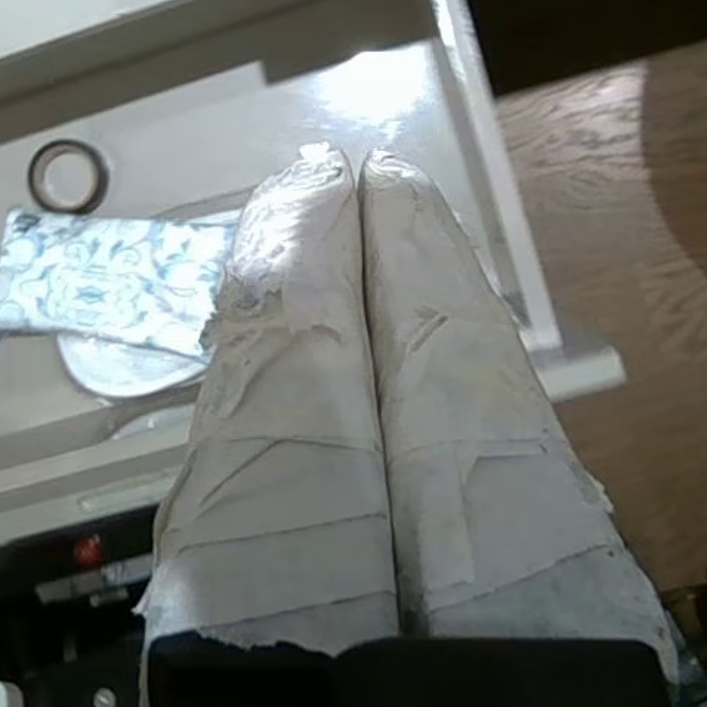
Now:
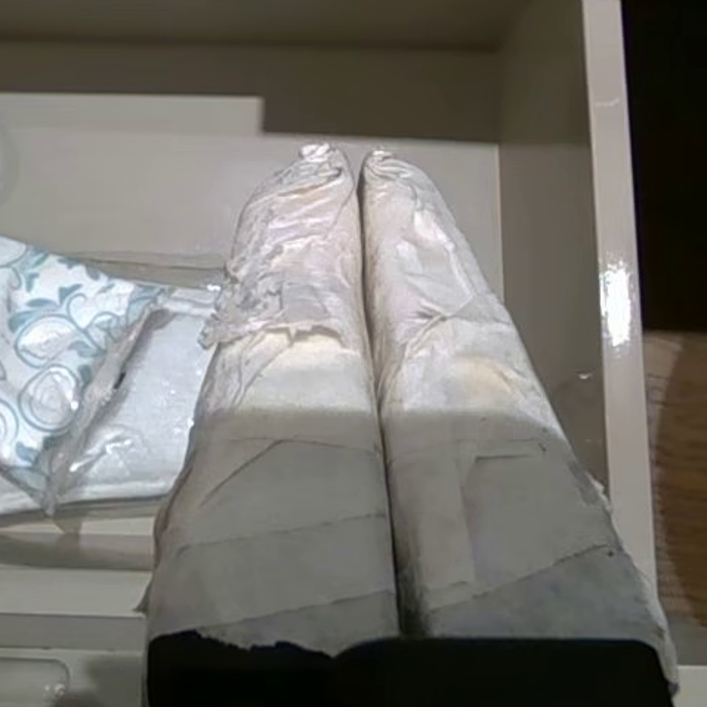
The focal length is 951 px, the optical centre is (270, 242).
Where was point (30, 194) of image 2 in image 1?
[135, 175]
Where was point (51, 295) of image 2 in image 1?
[176, 249]
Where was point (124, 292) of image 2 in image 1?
[218, 234]
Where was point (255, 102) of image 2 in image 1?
[255, 65]
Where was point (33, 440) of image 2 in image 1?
[199, 336]
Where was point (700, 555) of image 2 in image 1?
[692, 224]
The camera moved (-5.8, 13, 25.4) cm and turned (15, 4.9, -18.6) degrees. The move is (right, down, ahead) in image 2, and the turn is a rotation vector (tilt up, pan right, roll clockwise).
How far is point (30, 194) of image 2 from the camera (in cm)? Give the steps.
Same point in image 1: (135, 175)
Lens distortion: small
Corrected for the turn = (135, 175) rotated by (-15, -4.9, 18.6) degrees = (39, 368)
Disparity in y = 368 − 194 = 174 px
Pixels from centre = 368 − 242 = 126 px
Depth = (focal length × move down − pixels from centre × move ahead) / disparity = (951 × 13 − 126 × 25.4) / 174 = (12363 − 3200.4) / 174 = 9162.6 / 174 = 52.7 cm
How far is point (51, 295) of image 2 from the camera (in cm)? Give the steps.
Same point in image 1: (176, 249)
Lens distortion: small
Corrected for the turn = (176, 249) rotated by (-15, -4.9, 18.6) degrees = (51, 456)
Disparity in y = 456 − 295 = 161 px
Pixels from centre = 456 − 242 = 214 px
Depth = (focal length × move down − pixels from centre × move ahead) / disparity = (951 × 13 − 214 × 25.4) / 161 = (12363 − 5435.6) / 161 = 6927.4 / 161 = 43.0 cm
